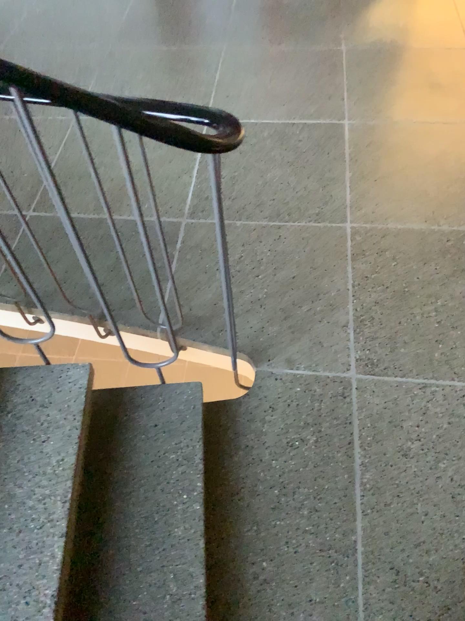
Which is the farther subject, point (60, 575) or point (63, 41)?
point (63, 41)

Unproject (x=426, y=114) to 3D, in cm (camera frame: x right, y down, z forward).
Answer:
(94, -92, 249)

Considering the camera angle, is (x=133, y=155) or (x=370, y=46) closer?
(x=133, y=155)

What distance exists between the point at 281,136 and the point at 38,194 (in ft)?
3.81

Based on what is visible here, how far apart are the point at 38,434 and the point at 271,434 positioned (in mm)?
667

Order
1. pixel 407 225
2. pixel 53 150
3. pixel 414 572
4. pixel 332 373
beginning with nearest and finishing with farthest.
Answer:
pixel 414 572
pixel 332 373
pixel 53 150
pixel 407 225

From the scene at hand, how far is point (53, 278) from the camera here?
1809mm

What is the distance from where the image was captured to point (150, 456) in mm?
1401

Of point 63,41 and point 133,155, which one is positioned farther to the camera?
point 63,41

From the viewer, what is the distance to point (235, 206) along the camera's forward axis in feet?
7.17

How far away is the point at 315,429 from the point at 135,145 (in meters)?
1.14

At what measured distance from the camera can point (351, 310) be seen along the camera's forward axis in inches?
72.0

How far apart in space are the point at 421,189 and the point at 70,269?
4.81 feet

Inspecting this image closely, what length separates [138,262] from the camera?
5.73 ft

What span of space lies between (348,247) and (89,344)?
1.06 meters

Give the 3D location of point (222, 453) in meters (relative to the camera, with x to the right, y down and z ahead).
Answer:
(-0.03, 0.45, 1.54)

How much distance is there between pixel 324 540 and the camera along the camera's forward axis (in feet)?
4.50

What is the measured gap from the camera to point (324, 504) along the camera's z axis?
143cm

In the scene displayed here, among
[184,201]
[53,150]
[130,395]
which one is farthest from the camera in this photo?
[184,201]

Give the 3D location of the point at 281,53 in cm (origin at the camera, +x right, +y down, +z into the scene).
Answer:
(28, -142, 291)

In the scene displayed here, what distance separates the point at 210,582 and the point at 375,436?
2.03 feet

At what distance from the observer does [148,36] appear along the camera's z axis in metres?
3.11

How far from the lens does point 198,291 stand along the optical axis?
1934 mm
